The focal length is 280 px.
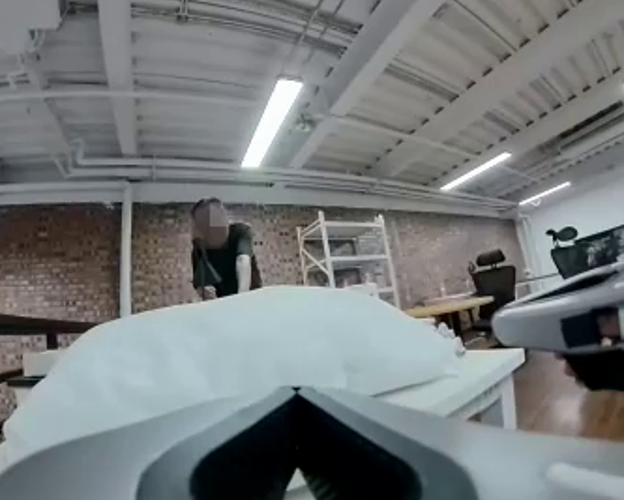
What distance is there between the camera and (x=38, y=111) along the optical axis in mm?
1638

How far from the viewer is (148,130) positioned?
2655mm

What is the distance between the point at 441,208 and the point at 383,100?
2.962 m

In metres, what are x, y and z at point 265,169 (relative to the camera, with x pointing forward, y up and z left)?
(3.245, 0.956, 0.545)

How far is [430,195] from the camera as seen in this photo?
481.5 centimetres

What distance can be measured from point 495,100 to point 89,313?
4939 mm

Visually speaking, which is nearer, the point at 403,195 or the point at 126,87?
the point at 126,87

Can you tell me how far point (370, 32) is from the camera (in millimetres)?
1888

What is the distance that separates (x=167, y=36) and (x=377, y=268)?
11.176ft

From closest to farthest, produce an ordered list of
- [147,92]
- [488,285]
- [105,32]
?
[105,32] → [147,92] → [488,285]

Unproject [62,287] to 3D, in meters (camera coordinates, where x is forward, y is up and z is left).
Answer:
(2.373, -0.406, 2.643)

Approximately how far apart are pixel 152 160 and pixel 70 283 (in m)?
1.621

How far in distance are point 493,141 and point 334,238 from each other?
9.991 feet

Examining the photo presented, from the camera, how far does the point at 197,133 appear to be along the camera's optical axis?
9.541 feet

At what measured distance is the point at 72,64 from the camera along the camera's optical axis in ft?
5.233

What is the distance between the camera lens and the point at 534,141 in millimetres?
3523

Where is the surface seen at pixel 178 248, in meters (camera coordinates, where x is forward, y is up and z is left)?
(3.060, 0.022, 1.531)

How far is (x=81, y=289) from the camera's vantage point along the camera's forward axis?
246.6 centimetres

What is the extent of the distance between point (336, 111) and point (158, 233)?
233.9 cm

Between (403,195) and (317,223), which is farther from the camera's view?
(403,195)

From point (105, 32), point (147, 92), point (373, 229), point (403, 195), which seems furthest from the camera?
point (403, 195)

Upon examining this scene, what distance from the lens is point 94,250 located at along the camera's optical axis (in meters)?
2.630

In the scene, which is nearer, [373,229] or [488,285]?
[488,285]
